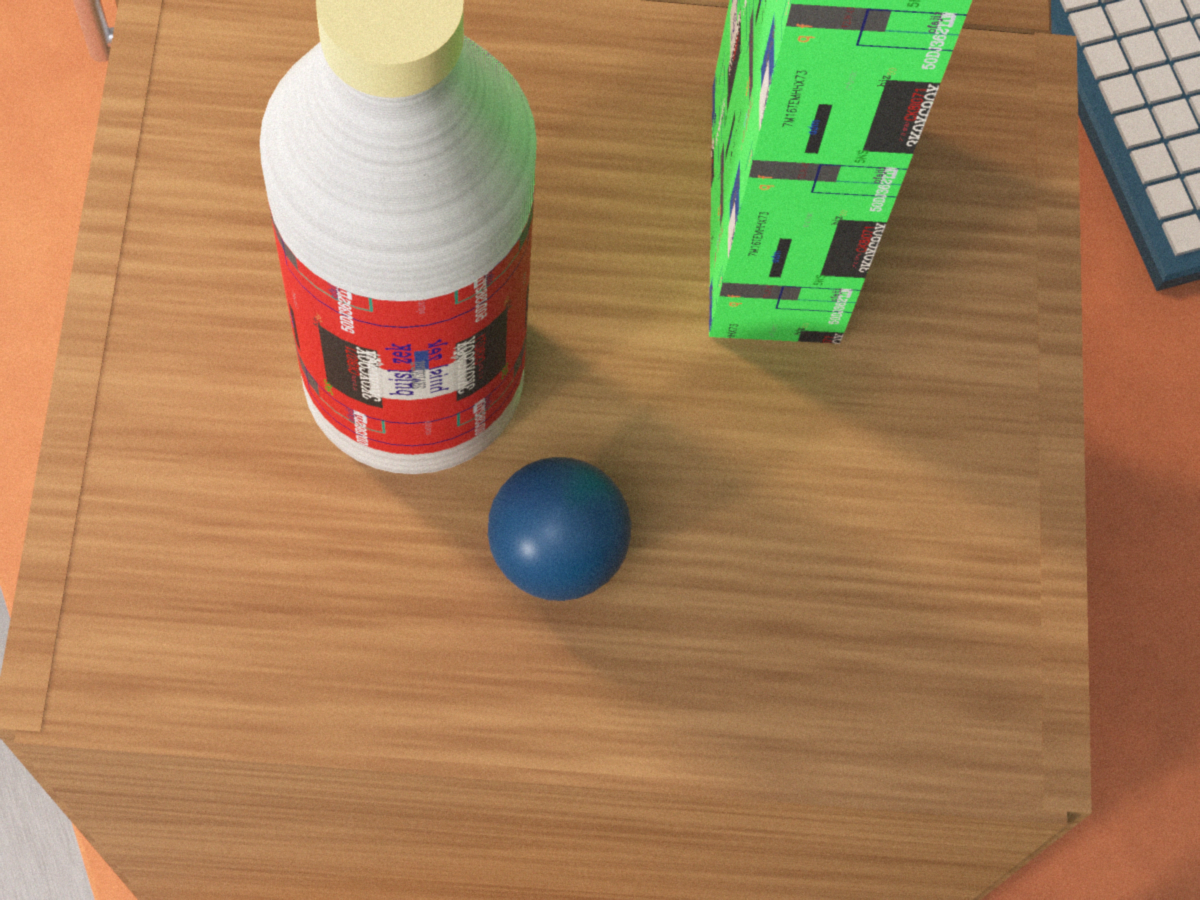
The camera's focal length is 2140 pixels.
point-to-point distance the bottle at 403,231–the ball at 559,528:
4.5 inches
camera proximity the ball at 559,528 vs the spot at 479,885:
the ball at 559,528
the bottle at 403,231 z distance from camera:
18.6 inches
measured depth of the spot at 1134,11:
39.6 inches
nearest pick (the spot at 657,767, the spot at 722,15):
the spot at 657,767
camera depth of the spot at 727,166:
23.1 inches
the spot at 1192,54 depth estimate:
39.4 inches
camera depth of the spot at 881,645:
23.2 inches
